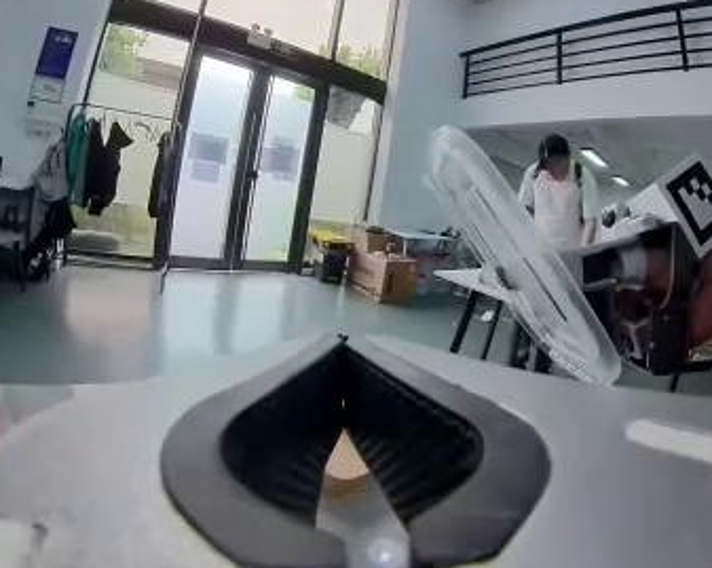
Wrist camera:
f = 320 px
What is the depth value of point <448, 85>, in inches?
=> 162.2 inches
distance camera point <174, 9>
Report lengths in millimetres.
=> 2102 millimetres
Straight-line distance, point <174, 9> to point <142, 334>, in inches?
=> 121.0 inches
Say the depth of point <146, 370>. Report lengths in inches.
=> 65.4 inches
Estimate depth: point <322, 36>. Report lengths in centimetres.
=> 309.7 centimetres
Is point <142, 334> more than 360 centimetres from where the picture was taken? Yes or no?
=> No
